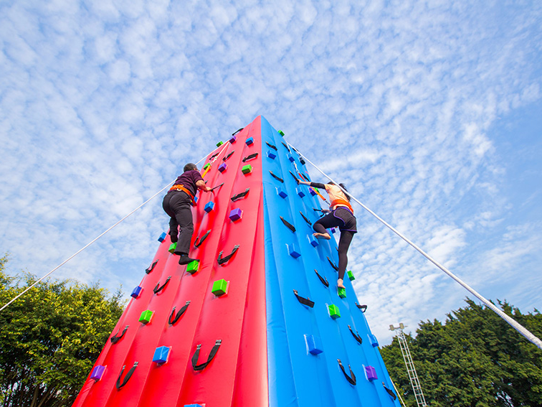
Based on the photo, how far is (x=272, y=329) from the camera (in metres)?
1.72

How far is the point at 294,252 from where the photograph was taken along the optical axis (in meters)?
2.45

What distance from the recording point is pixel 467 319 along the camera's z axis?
842 inches

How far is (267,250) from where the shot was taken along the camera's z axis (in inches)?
90.0

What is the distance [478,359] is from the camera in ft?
55.8

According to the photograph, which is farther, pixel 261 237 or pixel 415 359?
pixel 415 359

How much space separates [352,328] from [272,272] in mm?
1427

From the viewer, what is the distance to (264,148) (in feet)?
13.0

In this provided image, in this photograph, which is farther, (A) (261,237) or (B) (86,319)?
(B) (86,319)

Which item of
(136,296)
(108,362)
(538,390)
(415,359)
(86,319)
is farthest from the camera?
(415,359)

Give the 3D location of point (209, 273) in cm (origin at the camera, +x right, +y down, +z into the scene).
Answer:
(-57, 65, 246)

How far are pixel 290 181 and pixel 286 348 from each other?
100.0 inches

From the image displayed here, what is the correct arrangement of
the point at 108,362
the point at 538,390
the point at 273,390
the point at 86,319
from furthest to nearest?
the point at 538,390 > the point at 86,319 > the point at 108,362 > the point at 273,390

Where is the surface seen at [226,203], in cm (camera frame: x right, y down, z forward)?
(-53, 0, 316)

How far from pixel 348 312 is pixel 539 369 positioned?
2087 centimetres

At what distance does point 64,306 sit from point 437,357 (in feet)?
76.8

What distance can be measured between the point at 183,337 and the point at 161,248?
2.25 meters

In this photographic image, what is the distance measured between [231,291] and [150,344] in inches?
46.8

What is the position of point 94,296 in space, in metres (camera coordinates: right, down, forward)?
(-7.48, 3.97, 11.24)

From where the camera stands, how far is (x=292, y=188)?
3760mm

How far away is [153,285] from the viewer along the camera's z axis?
351cm

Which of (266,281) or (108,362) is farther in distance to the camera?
(108,362)

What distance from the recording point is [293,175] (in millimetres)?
4122
